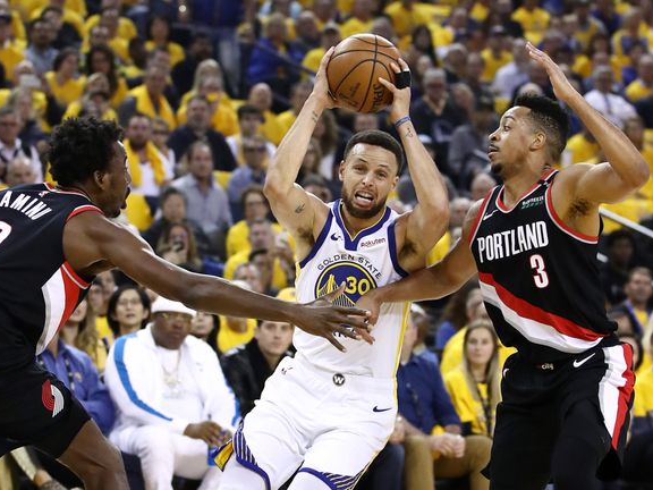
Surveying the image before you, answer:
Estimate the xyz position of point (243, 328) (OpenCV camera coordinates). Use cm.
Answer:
(-71, 71, 1016)

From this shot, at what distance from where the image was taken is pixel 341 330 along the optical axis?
4.71 m

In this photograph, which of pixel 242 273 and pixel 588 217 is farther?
pixel 242 273

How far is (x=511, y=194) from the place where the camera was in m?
5.77

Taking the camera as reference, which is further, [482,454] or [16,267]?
[482,454]

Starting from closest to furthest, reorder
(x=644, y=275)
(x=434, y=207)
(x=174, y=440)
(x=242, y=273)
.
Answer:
(x=434, y=207)
(x=174, y=440)
(x=242, y=273)
(x=644, y=275)

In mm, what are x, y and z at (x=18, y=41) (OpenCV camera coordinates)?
(-3633, -2402, 13986)

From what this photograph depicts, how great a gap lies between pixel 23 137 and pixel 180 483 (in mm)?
4810

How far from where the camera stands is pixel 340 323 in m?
4.73

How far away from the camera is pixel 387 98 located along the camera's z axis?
5.97 meters

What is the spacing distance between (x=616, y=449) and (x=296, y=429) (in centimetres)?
144

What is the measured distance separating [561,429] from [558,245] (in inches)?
32.9

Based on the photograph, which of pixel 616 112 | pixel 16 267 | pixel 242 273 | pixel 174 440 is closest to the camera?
pixel 16 267

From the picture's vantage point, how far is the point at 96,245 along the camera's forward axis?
4.80m

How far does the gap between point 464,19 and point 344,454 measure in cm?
1427

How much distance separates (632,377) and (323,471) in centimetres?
149

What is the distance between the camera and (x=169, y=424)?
7.99 meters

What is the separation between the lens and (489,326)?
9264mm

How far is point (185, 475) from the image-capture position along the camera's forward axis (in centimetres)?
805

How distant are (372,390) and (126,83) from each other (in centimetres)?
916

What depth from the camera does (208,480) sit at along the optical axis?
799 cm

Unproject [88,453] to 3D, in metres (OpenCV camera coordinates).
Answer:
(-1.00, 0.88, 5.02)
